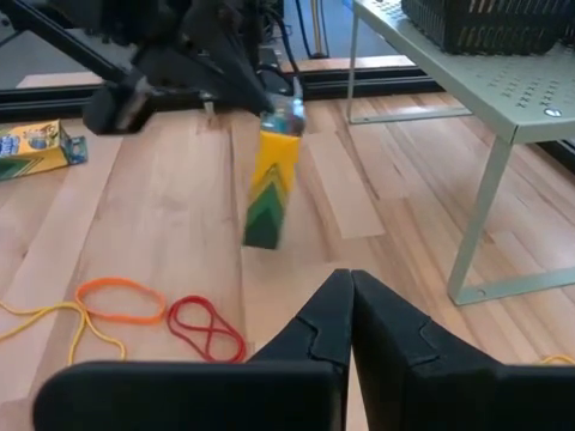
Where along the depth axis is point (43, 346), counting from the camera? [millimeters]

283 mm.

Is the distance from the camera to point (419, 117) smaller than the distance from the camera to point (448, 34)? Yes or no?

No.

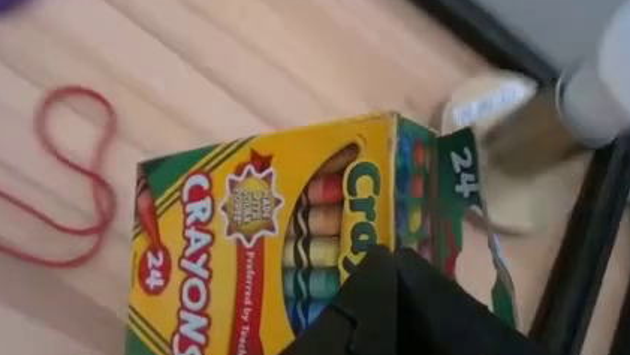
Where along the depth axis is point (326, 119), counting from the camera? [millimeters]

269 mm.

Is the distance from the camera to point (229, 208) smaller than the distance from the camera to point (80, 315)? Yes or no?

Yes.

